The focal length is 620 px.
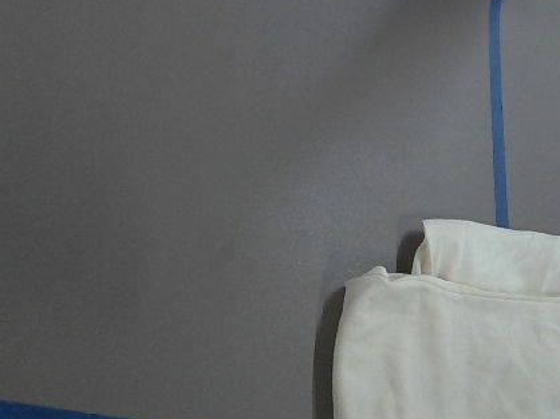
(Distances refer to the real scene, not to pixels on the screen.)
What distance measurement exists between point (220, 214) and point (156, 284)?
49 millimetres

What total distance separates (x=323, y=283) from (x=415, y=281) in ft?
0.177

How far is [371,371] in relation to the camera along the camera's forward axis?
31.6 cm

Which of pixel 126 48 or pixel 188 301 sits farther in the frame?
pixel 126 48

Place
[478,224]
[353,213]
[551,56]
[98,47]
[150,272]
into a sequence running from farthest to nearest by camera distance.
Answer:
[551,56]
[478,224]
[353,213]
[98,47]
[150,272]

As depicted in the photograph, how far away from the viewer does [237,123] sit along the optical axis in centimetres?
34.0

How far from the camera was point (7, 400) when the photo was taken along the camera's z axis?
0.253m

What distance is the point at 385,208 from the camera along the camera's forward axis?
0.356 metres

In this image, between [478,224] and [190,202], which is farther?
[478,224]

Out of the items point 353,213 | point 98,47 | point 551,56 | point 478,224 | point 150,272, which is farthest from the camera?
point 551,56

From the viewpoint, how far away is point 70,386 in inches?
10.36

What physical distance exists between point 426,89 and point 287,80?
0.100m

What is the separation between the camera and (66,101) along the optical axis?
307 mm

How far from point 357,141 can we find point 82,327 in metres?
0.184

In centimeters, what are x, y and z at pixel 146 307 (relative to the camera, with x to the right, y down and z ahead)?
(-6.0, 4.4, 28.6)

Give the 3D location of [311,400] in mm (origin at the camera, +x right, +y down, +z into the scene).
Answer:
(15, 92, 299)

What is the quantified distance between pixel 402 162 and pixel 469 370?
0.125 meters

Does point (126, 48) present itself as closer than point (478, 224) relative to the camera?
Yes

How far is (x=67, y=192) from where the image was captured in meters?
0.292

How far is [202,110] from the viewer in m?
0.334

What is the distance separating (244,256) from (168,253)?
0.125 ft

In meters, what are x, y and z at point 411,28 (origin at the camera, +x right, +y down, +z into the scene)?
(0.089, -0.123, 0.417)

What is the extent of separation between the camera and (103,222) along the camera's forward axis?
292 mm
